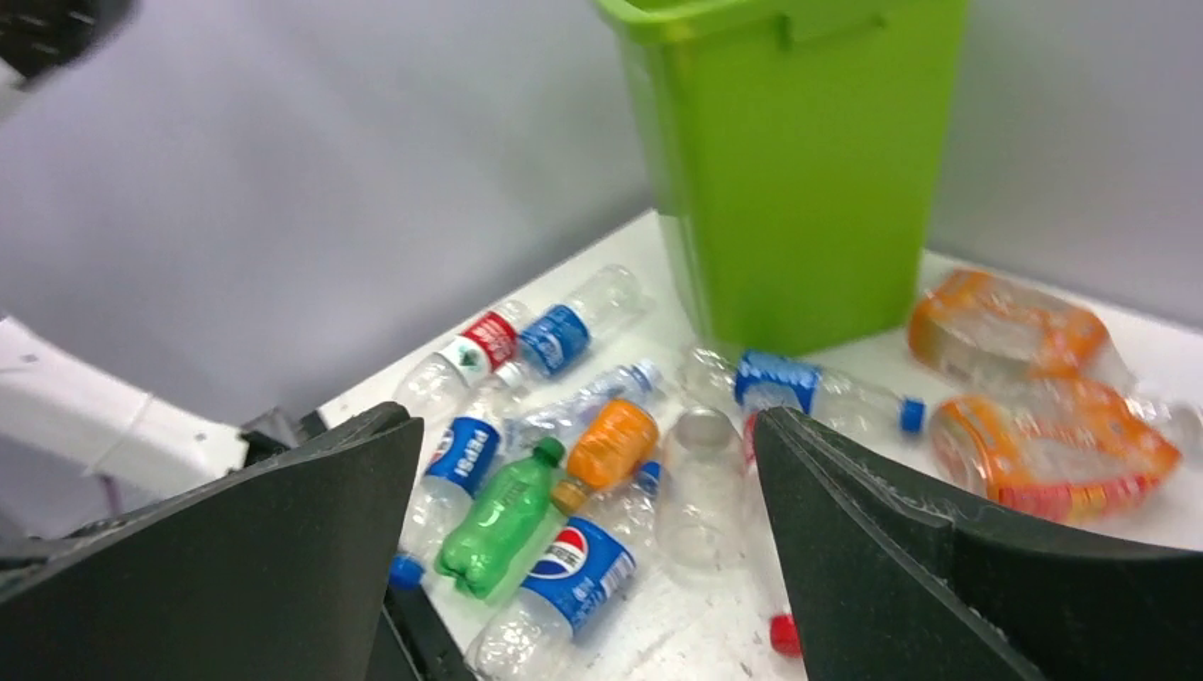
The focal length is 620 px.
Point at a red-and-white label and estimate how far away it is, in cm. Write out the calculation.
Position in the image: (483, 348)
Opposite edges: (456, 368), (511, 325)
Apparent size = sqrt((511 - 456)^2 + (368 - 325)^2) = 70 px
Real size ≈ 8.5 cm
Depth = focal length * real size / apparent size = 620 * 8.5 / 70 = 75.3 cm
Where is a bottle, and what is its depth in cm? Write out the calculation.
Position in the image: (590, 561)
Opposite edges: (546, 553), (606, 600)
Apparent size = sqrt((606 - 546)^2 + (600 - 553)^2) = 76 px
Real size ≈ 5.9 cm
Depth = focal length * real size / apparent size = 620 * 5.9 / 76 = 48.1 cm
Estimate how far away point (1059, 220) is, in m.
0.641
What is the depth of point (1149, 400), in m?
0.488
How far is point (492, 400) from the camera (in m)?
0.684
